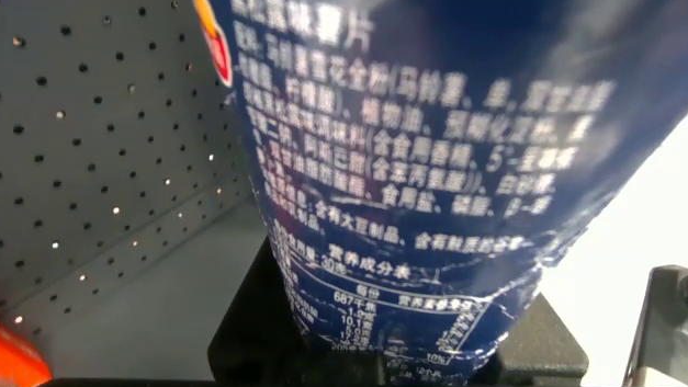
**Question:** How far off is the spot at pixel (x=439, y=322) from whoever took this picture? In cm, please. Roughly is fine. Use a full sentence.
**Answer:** Looking through the camera, the spot at pixel (x=439, y=322) is about 6 centimetres away.

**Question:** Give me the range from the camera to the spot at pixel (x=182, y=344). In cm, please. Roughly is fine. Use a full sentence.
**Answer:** From where the picture was taken, the spot at pixel (x=182, y=344) is about 32 centimetres away.

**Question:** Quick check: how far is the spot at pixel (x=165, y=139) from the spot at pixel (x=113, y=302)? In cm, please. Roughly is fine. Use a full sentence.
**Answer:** The direct distance between the spot at pixel (x=165, y=139) and the spot at pixel (x=113, y=302) works out to 17 centimetres.

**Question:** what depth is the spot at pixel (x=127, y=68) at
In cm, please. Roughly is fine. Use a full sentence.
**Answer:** Relative to the camera, the spot at pixel (x=127, y=68) sits at a depth of 27 centimetres.

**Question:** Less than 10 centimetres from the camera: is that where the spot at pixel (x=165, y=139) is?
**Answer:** nope

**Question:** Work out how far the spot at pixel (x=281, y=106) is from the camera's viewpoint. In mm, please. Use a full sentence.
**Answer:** Seen from the camera, the spot at pixel (x=281, y=106) lies at a depth of 43 millimetres.

